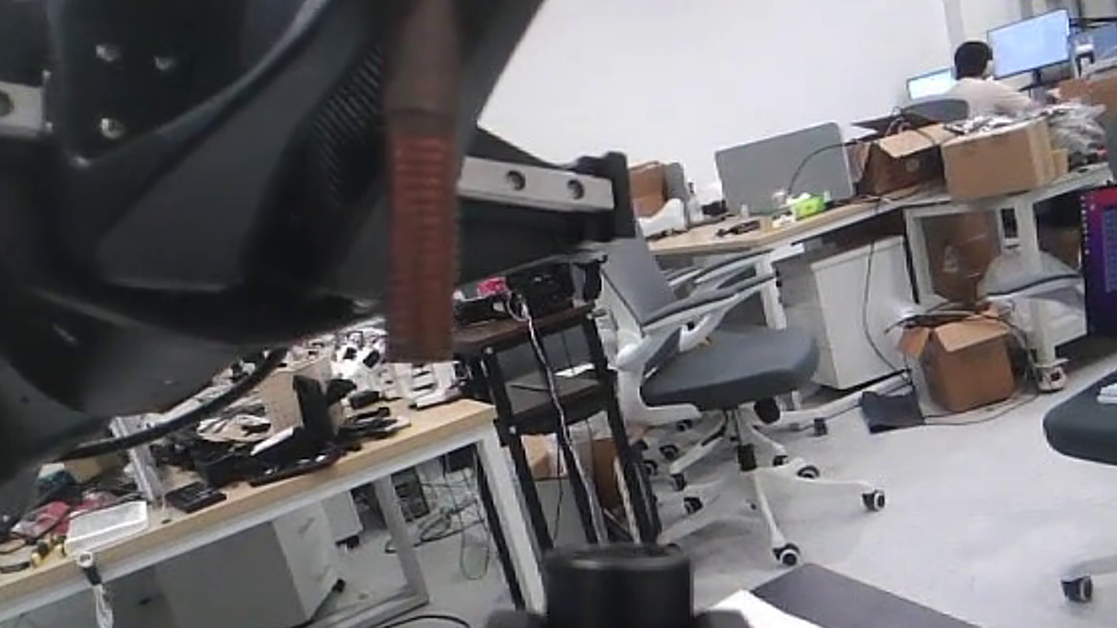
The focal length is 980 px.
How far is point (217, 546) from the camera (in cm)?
274.6
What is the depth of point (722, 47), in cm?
459.0
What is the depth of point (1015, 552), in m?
2.22
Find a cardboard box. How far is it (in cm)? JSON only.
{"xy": [1007, 159], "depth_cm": 294.5}
